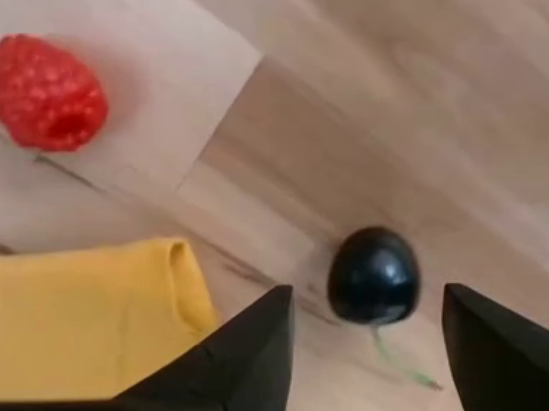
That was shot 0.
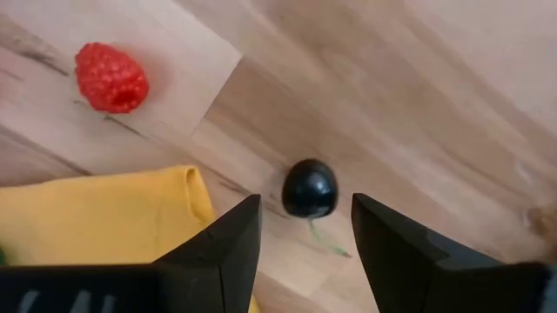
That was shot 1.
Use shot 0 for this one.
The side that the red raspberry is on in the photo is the left.
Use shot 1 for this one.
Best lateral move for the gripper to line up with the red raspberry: left.
